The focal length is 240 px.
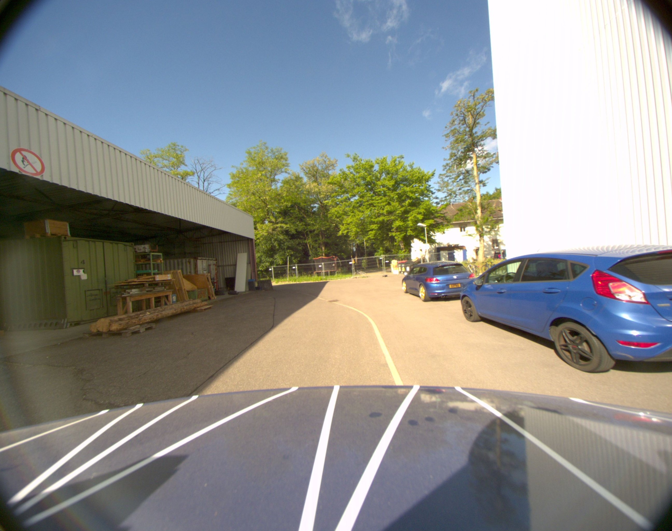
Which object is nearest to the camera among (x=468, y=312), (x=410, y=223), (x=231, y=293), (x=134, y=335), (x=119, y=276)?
(x=468, y=312)

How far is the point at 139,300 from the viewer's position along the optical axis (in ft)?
27.5

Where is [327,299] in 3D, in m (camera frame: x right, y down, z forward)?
(-0.49, 1.62, 12.05)

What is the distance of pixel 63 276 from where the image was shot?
24.3ft

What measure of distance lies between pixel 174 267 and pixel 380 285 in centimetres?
1372

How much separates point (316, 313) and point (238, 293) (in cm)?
1062

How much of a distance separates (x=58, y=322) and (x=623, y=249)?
16422 mm

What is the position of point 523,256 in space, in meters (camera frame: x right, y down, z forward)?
(7.74, -0.47, 9.83)

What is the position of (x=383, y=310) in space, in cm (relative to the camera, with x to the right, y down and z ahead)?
(165, 151, 842)

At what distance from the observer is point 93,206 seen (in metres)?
10.5

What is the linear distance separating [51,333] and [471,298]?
39.0 feet

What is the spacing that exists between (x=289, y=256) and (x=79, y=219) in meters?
19.4

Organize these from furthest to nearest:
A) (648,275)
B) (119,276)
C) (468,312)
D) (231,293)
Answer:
(231,293), (119,276), (468,312), (648,275)

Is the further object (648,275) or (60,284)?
(60,284)

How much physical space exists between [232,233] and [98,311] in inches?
293

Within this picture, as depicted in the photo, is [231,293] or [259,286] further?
[259,286]

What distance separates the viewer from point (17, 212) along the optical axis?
34.3 ft

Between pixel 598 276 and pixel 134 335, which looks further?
pixel 134 335

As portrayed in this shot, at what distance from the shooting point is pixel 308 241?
1641 inches

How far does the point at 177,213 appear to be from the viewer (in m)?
9.87

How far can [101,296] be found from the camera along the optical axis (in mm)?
8460

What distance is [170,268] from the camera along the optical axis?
1553 centimetres

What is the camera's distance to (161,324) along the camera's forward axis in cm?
773
